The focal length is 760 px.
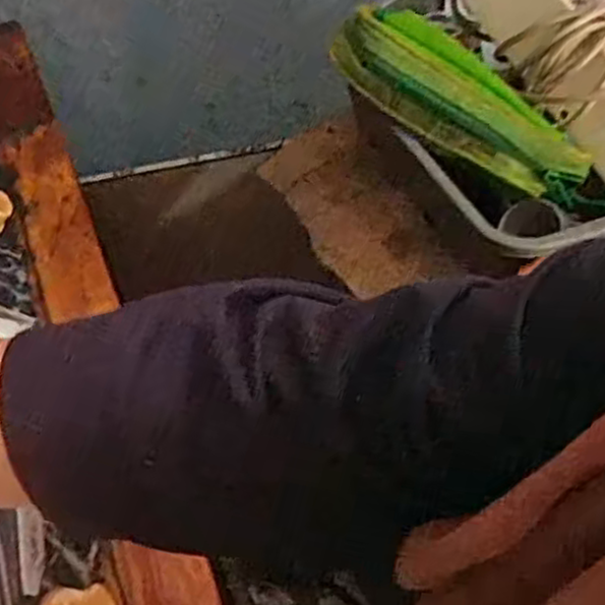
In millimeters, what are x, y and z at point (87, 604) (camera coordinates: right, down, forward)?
(-134, 189, 475)

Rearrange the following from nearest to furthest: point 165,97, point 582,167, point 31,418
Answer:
1. point 31,418
2. point 582,167
3. point 165,97

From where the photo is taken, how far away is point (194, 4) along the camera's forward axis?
1.05 m

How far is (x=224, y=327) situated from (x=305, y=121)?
100.1cm

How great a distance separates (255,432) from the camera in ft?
0.98

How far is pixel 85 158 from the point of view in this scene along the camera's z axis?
1187mm

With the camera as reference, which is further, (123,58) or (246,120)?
(246,120)

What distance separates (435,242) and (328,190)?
0.10 m

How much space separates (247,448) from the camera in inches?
11.81

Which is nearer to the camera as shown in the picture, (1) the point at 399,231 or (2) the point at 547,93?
(2) the point at 547,93

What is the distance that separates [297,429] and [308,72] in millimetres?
1000

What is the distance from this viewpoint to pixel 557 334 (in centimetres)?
27.2

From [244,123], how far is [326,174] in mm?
643

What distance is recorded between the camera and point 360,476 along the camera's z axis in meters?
0.30

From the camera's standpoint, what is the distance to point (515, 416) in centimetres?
28.5

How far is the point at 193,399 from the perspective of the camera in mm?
293

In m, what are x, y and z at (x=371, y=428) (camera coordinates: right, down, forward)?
(0.027, 0.049, 0.295)

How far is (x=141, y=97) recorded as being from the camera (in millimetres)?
1126

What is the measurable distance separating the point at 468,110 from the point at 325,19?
0.69 metres

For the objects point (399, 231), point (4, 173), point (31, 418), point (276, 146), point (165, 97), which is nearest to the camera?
point (31, 418)

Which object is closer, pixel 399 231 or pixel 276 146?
pixel 399 231

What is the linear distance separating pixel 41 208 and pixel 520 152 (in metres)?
0.53

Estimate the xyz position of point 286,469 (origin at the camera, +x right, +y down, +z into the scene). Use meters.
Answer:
(-0.007, 0.066, 0.303)
